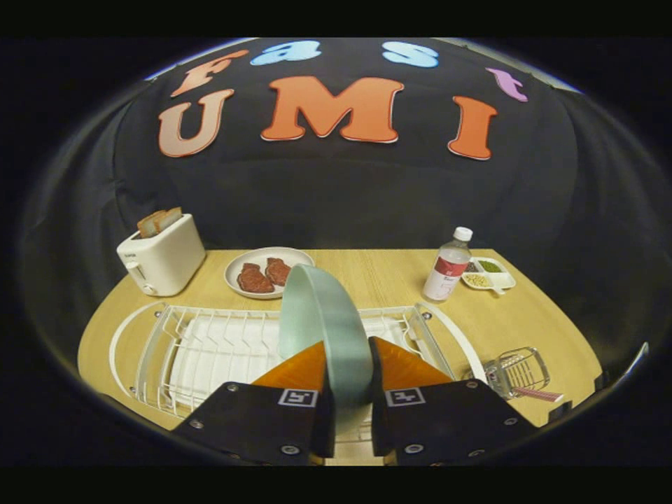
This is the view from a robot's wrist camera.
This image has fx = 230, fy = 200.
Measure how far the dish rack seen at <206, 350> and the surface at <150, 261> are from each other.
226 millimeters.
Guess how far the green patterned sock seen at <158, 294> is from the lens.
No green patterned sock in this image.
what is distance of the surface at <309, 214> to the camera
604 millimeters.
